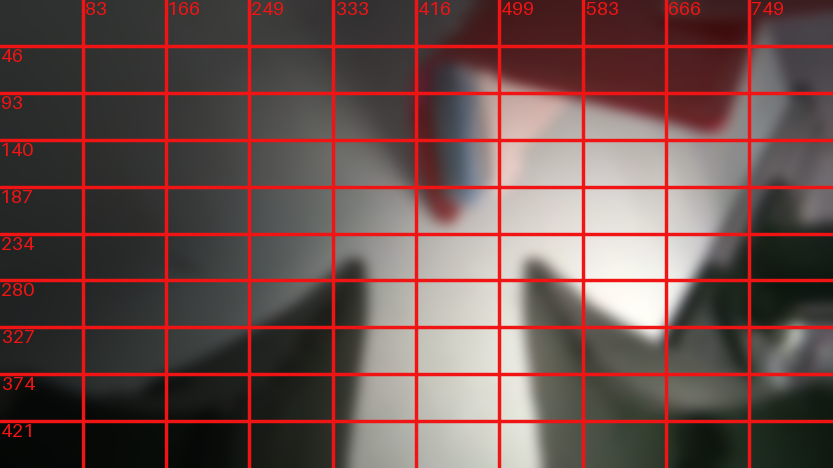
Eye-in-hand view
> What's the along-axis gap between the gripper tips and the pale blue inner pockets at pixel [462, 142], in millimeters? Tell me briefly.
51 mm more.
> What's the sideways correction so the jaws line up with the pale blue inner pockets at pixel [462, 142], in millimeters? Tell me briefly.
Close to 6 mm to the right.
